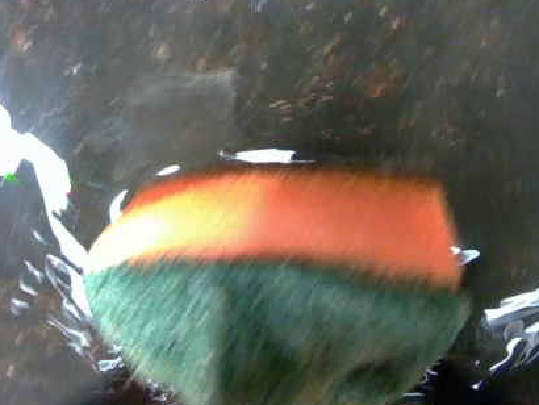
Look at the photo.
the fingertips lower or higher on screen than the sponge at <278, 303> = lower
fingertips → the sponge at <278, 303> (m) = 0.039
